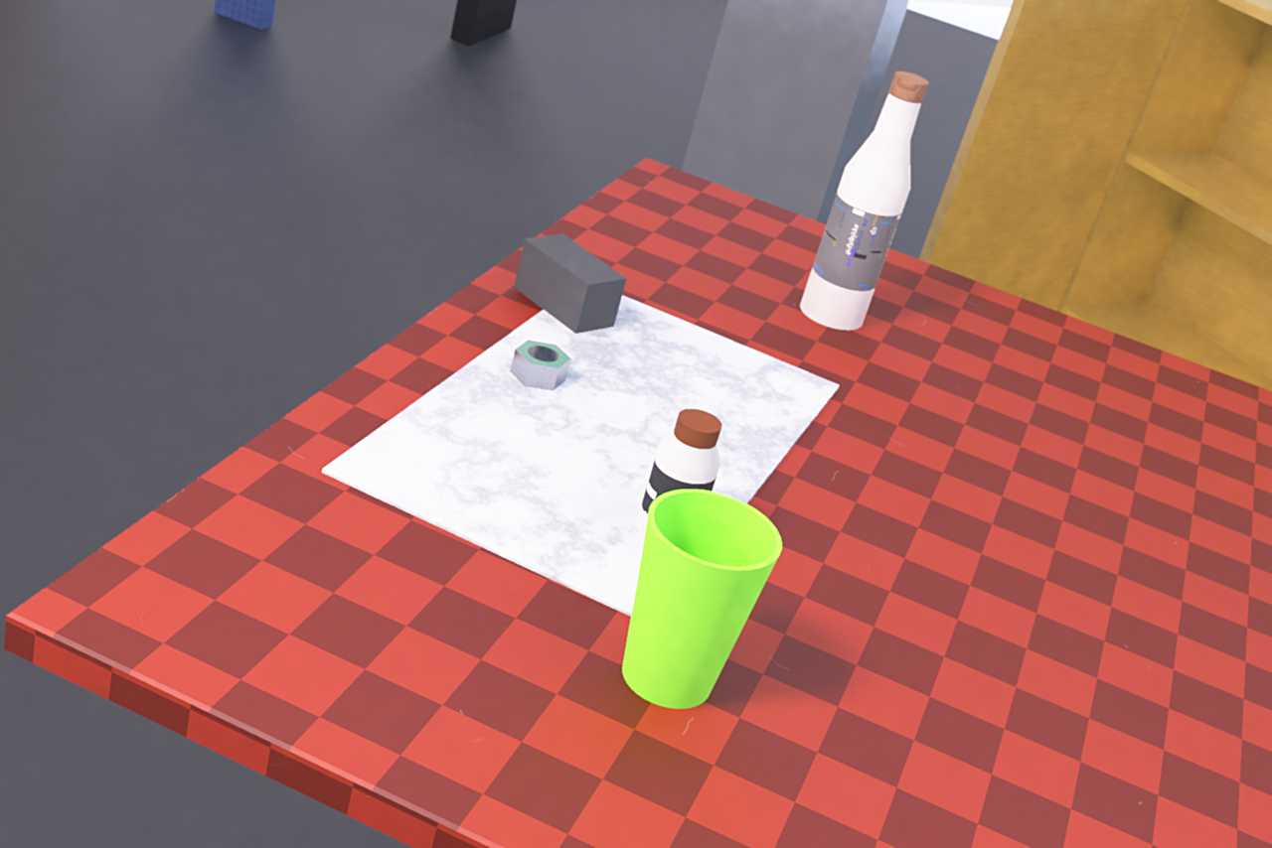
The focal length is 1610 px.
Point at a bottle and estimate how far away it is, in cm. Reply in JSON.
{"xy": [866, 213], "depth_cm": 140.7}
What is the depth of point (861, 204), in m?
1.405
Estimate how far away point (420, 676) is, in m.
0.907
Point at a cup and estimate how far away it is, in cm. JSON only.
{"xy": [694, 593], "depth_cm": 88.6}
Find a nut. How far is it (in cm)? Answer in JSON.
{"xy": [540, 364], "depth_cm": 121.3}
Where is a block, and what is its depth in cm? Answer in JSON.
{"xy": [569, 283], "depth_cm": 131.2}
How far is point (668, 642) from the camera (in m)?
0.911
